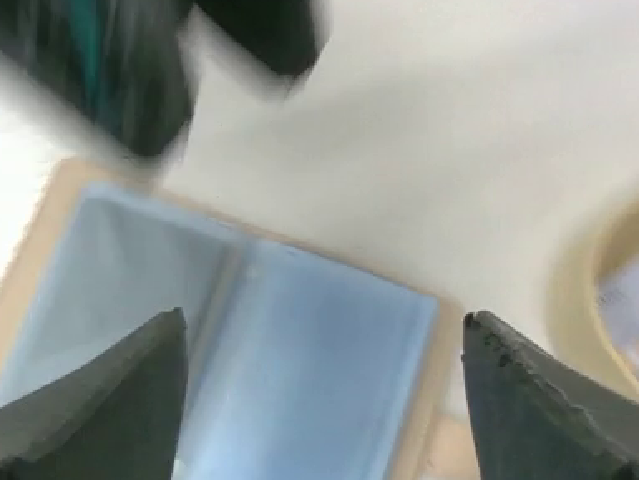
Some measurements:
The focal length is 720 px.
Prompt: the depth at point <601, 429> in inches? Return JSON.
Response: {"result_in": 3.3}

Prompt: What's the length of the vector from point <93, 344> to point <15, 259> in inches? Return JSON.
Response: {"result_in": 1.7}

Prompt: From where the camera stands, is point <136, 407> or point <15, 259> closer? Return JSON.
Response: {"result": "point <136, 407>"}

Prompt: Quick one: depth of point <231, 283> in inches? Return JSON.
Response: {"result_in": 10.3}

